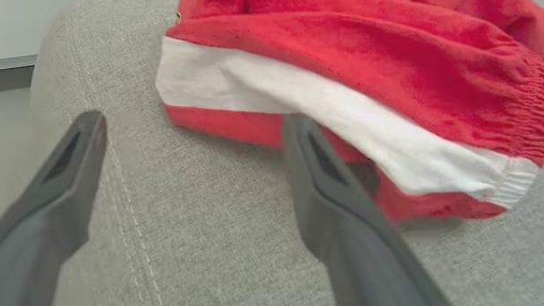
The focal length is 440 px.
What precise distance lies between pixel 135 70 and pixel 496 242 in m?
0.203

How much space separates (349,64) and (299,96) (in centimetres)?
2.3

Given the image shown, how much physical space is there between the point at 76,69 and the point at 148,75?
0.061 m

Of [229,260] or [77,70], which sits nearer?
[229,260]

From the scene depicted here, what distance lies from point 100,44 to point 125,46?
22mm

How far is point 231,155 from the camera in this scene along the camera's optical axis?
22.6cm

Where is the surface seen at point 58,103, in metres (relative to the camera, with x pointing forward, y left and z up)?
(0.280, 0.143, 0.031)

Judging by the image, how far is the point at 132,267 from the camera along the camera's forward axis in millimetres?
206

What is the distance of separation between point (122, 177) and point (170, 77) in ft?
0.194

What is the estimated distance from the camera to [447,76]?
18.1 centimetres

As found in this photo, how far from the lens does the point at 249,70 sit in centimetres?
19.0

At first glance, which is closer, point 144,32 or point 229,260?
point 229,260

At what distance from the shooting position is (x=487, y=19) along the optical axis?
0.234 metres

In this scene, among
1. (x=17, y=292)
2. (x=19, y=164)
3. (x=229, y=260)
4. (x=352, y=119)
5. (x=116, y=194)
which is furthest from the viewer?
(x=19, y=164)

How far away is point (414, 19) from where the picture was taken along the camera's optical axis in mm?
184

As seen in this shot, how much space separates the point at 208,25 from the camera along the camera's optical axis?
0.193 meters

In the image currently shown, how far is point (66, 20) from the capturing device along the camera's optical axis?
31.9cm

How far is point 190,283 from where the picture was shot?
19.5cm

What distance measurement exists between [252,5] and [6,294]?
0.557 ft

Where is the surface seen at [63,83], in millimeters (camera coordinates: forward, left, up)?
(284, 143, 47)

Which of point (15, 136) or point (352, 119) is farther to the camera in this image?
point (15, 136)

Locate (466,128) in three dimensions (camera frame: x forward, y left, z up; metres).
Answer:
(0.180, -0.070, 0.010)

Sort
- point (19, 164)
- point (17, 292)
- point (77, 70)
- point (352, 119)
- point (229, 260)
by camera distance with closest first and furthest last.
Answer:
point (17, 292) < point (352, 119) < point (229, 260) < point (77, 70) < point (19, 164)
